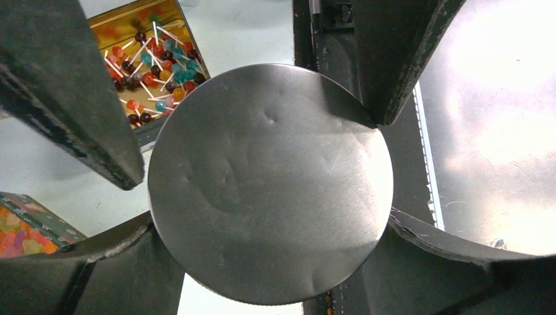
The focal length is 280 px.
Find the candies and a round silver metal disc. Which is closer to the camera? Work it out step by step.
Candies: pixel (156, 70), depth ≈ 36.8 cm
Round silver metal disc: pixel (269, 184), depth ≈ 9.3 cm
Compare the depths: 9.3 < 36.8
Closer to the camera: round silver metal disc
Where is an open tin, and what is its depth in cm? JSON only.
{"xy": [139, 73], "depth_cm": 36.9}
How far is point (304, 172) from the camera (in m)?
0.094
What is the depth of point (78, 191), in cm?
34.5
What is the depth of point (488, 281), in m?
0.050
